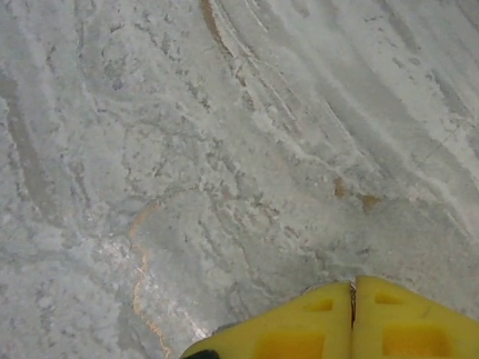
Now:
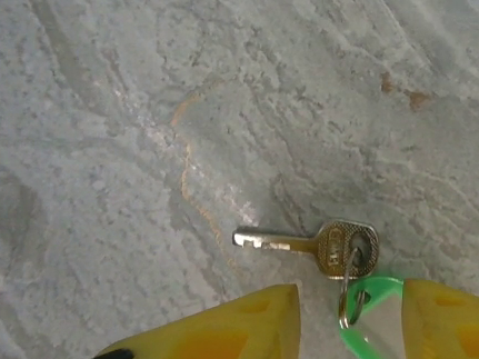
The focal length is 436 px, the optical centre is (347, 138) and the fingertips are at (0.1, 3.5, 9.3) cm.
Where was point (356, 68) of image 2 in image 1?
[310, 174]
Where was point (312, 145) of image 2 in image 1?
[269, 251]
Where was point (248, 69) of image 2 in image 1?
[208, 178]
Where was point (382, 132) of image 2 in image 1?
[337, 236]
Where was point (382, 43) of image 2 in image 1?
[334, 151]
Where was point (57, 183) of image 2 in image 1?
[0, 302]
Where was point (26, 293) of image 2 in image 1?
out of view
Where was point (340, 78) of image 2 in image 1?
[295, 184]
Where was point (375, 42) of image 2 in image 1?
[327, 150]
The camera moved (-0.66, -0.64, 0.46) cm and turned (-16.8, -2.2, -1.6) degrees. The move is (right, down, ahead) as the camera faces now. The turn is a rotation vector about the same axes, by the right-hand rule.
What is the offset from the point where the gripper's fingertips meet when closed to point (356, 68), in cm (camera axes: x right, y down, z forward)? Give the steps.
Same point in image 1: (310, 174)
Lens distortion: small
With the camera's turn undone = (310, 174) rotated by (16.8, 2.2, 1.6) degrees = (327, 44)
Parallax in x = 327 - 356 = -29 px
Pixels from centre = 327 - 347 = -20 px
Depth = (focal length * move right - pixels from centre * move ahead) / parallax = (436 * (-0.66) - (-20) * 0.46) / (-29) = (-287.76 - (-9.2)) / (-29) = -278.56 / (-29) = 9.6 cm
Right of the camera = (x - centre x) * depth / focal length = (356 - 347) * 9.6 / 436 = 0.2 cm
Down from the camera = (y - centre y) * depth / focal length = (68 - 138) * 9.6 / 436 = -1.5 cm
Offset = (right, down, depth) - fingertips = (0.2, -1.5, 9.6) - (0.1, 3.5, 9.3) = (0.1, -5.0, 0.3) cm
Between the fingers? no
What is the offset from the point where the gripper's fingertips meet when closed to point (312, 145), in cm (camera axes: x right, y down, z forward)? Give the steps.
Same point in image 1: (269, 251)
Lens distortion: small
With the camera's turn undone = (269, 251) rotated by (16.8, 2.2, 1.6) degrees = (287, 119)
Parallax in y = 119 - 145 = -26 px
Pixels from centre = 119 - 138 = -19 px
Depth = (focal length * move down - pixels from centre * move ahead) / parallax = (436 * (-0.64) - (-19) * 0.46) / (-26) = (-279.04 - (-8.74)) / (-26) = -270.3 / (-26) = 10.4 cm
Right of the camera = (x - centre x) * depth / focal length = (312 - 347) * 10.4 / 436 = -0.8 cm
Down from the camera = (y - centre y) * depth / focal length = (145 - 138) * 10.4 / 436 = 0.2 cm
Offset = (right, down, depth) - fingertips = (-0.8, 0.2, 10.4) - (0.1, 3.5, 9.3) = (-0.9, -3.3, 1.1) cm
Between the fingers? no
